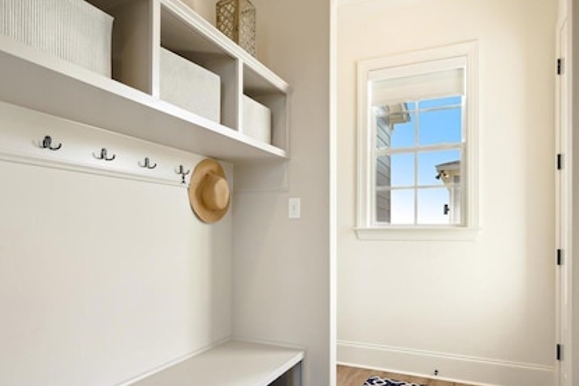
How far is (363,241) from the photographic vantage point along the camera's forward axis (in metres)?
3.18

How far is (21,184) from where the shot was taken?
118 centimetres

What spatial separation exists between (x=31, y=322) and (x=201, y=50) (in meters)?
1.18

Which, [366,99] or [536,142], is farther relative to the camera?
[366,99]

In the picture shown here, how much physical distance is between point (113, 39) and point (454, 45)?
8.22 feet

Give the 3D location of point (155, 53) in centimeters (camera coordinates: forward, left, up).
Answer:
(125, 41, 42)

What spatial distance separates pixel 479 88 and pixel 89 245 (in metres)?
2.74

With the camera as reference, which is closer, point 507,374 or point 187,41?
point 187,41

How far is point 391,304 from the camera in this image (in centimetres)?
303

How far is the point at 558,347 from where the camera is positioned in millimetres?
2324

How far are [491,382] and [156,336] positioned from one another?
2.35 meters

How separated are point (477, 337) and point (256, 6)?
8.56 feet

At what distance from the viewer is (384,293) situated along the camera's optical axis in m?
3.07

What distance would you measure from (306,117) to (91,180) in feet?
3.70

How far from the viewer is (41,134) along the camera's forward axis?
1.25 m

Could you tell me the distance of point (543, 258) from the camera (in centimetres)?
267

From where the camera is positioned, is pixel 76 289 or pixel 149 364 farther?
pixel 149 364

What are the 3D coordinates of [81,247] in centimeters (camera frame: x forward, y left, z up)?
(134, 72, -19)

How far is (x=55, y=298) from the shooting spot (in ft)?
4.06

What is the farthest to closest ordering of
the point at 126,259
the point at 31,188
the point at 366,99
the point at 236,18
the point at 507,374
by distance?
the point at 366,99 > the point at 507,374 > the point at 236,18 > the point at 126,259 > the point at 31,188

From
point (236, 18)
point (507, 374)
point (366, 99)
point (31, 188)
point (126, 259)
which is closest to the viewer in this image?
point (31, 188)

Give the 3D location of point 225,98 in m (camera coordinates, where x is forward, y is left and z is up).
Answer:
(1.72, 0.28, 0.39)

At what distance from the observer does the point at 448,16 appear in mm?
3092
